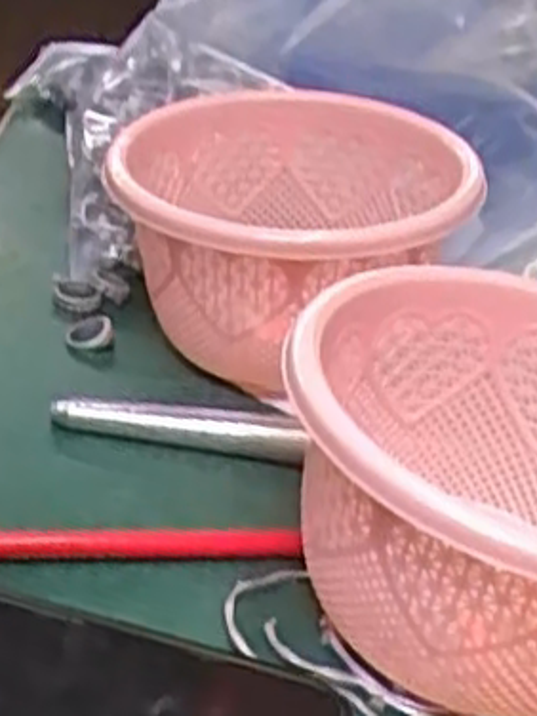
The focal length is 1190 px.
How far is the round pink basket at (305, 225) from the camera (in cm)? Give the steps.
Edge pixels: (186, 358), (443, 125)
Real size ≈ 14.7 cm
Size in the image = √((443 − 186)² + (358 − 125)²) = 347 px
Depth = focal length × real size / size in the image = 1190 × 14.7 / 347 = 50.4 cm
